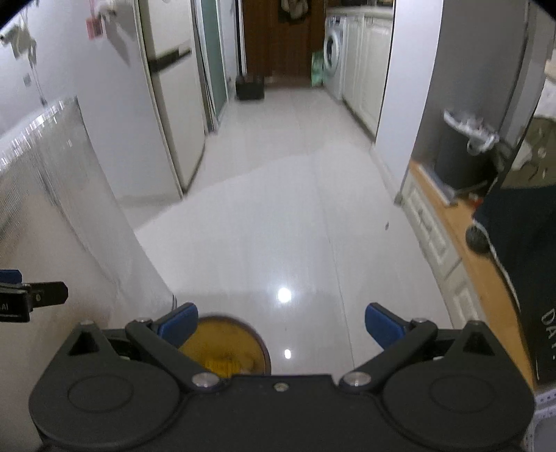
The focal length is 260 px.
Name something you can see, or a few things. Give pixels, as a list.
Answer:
- dark panel (521, 261)

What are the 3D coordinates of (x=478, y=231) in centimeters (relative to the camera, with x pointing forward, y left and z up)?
(67.8, -63.9, 3.2)

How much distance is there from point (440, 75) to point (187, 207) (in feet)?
4.161

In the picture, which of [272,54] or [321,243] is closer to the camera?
[321,243]

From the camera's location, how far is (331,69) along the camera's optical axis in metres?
2.022

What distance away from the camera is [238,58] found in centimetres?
215.8

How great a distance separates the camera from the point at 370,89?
4.540 ft

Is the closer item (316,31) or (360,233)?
(360,233)

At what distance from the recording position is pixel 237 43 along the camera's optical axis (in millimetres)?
2061

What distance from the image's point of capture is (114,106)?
804 mm

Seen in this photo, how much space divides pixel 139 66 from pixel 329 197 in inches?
41.07

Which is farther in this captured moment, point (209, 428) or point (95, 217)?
point (95, 217)

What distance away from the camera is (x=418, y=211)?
1014 millimetres

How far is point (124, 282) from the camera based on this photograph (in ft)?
1.731

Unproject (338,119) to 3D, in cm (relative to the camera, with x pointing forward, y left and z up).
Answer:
(186.0, -42.5, 96.4)

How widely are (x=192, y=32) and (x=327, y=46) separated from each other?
1515 millimetres

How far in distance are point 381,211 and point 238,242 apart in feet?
2.229

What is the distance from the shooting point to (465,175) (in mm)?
810
